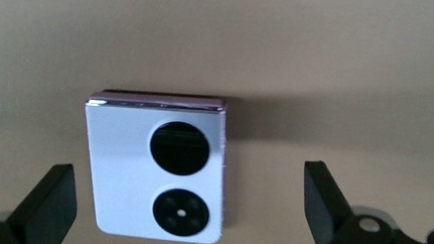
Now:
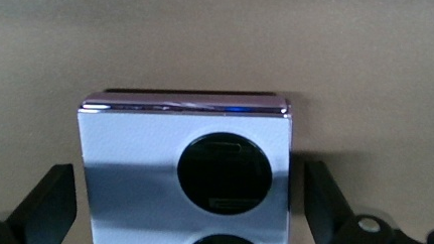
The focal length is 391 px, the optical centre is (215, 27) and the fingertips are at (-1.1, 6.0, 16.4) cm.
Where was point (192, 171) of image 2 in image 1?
[159, 146]
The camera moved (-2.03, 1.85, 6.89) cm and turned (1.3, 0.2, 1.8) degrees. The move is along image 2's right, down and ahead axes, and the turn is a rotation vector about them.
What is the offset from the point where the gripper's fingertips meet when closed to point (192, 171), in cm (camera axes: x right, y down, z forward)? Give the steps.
Same point in image 1: (159, 146)
Lens distortion: small
Corrected for the turn = (159, 146) rotated by (-1.3, -0.2, -1.8) degrees = (161, 158)
Disparity in x = 161 - 192 = -31 px
Pixels from centre = 161 - 215 = -54 px
Depth = (focal length * move right - pixels from centre * move ahead) / disparity = (391 * (-2.03) - (-54) * 6.89) / (-31) = (-793.73 - (-372.06)) / (-31) = -421.67 / (-31) = 13.6 cm
Right of the camera = (x - centre x) * depth / focal length = (192 - 215) * 13.6 / 391 = -0.8 cm
Down from the camera = (y - centre y) * depth / focal length = (171 - 27) * 13.6 / 391 = 5.0 cm
From the fingertips = (right, down, depth) - fingertips = (-0.8, 5.0, 13.6) - (-1.1, 6.0, 16.4) = (0.3, -1.0, -2.8) cm
Would closing now pinch that exact spot? maybe
